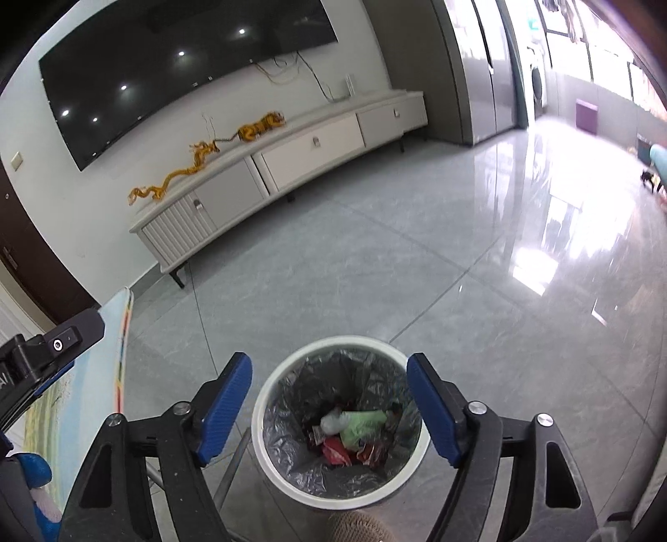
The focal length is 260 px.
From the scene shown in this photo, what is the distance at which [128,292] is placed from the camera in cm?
28.8

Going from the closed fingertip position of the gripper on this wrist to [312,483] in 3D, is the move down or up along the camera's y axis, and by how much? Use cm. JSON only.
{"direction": "down", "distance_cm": 20.9}

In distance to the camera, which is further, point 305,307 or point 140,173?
point 140,173

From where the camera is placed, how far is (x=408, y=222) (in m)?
0.937

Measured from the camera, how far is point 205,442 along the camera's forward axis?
6.3 centimetres

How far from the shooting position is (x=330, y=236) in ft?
3.322

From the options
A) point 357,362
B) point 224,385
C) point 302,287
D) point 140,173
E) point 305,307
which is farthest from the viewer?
point 140,173

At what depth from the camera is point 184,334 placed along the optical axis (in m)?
0.896

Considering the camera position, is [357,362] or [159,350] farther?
[159,350]

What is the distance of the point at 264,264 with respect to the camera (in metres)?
1.019

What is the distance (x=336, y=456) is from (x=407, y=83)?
76.83 inches

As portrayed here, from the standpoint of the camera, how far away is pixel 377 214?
102.3cm

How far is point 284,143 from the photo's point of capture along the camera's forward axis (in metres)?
1.033

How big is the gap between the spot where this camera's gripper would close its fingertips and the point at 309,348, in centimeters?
25.6

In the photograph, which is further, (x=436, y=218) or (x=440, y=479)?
(x=436, y=218)

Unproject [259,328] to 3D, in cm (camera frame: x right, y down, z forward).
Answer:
(-22.4, 12.1, 80.1)

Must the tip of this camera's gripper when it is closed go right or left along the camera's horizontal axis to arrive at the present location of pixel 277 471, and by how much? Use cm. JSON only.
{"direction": "left", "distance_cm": 6.9}

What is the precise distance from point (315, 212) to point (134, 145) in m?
1.022

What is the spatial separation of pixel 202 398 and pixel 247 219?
1396 millimetres

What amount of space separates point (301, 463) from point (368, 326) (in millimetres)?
442

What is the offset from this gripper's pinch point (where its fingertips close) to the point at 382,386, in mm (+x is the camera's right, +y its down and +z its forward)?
(75, 99, 213)

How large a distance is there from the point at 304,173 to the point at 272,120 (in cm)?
33.4

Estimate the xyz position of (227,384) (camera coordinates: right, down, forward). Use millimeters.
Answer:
(-39, 36, 89)

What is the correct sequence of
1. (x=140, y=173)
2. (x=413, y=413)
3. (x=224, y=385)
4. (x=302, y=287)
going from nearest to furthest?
(x=224, y=385)
(x=413, y=413)
(x=302, y=287)
(x=140, y=173)

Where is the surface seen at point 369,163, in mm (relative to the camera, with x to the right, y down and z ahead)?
(243, -768, 1400)

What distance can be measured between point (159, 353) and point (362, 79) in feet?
6.344

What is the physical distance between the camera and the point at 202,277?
1.114m
